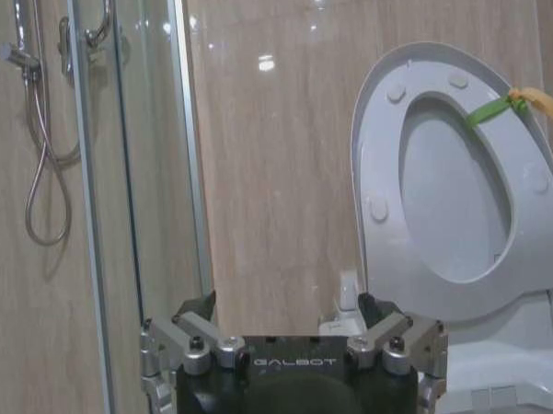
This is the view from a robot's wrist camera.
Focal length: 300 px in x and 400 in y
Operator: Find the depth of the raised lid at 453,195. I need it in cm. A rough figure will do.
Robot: The raised lid at 453,195 sits 65cm from the camera.
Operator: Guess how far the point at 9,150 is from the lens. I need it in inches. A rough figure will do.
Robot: The camera sees the point at 9,150 at a depth of 38in.
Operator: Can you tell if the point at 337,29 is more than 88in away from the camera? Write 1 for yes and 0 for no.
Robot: 0
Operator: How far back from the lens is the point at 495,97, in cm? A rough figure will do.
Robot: In this image, the depth of the point at 495,97 is roughly 62cm.
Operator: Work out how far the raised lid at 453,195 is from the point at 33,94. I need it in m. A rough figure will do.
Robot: The vector from the raised lid at 453,195 to the point at 33,94 has a length of 1.22m.
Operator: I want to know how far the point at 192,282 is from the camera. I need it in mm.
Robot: The point at 192,282 sits 845mm from the camera.
